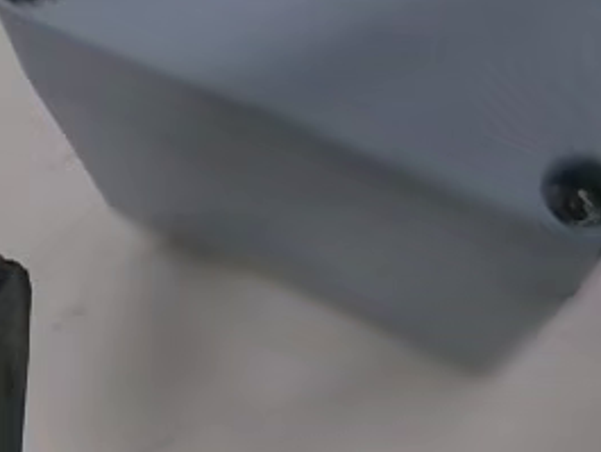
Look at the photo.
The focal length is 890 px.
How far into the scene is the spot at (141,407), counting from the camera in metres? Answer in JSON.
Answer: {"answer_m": 0.135}
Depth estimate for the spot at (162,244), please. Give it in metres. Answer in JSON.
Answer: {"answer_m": 0.145}
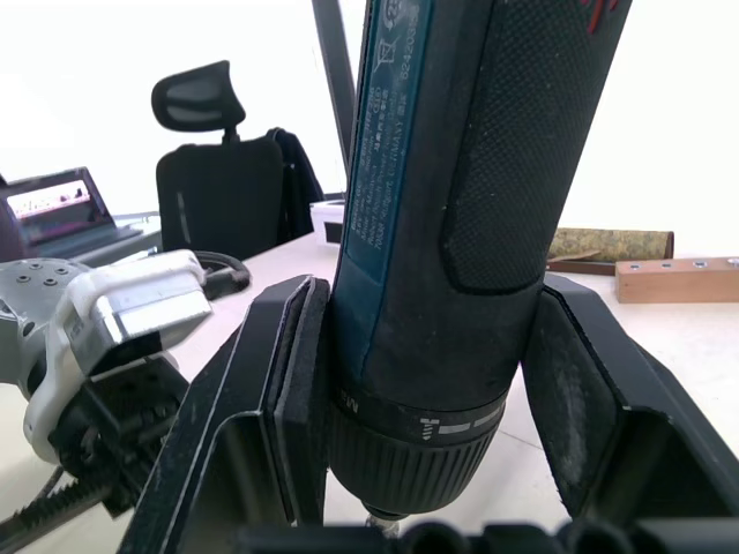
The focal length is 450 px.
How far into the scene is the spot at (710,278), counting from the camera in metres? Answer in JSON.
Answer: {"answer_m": 0.418}
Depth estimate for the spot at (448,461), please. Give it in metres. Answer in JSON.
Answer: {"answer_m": 0.083}
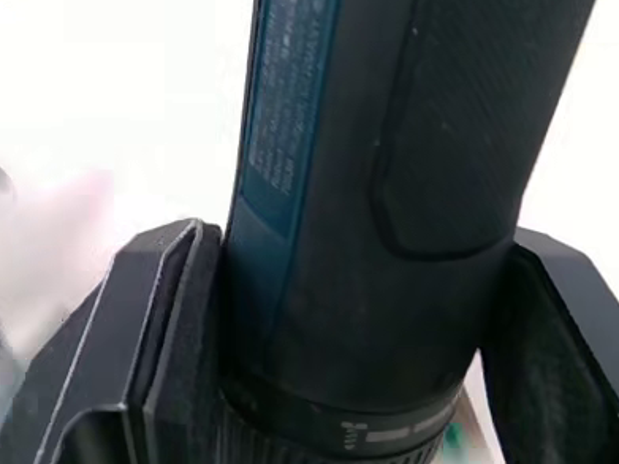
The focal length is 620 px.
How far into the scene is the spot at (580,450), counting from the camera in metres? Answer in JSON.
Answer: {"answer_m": 0.065}
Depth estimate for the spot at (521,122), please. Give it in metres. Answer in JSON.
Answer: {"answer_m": 0.064}
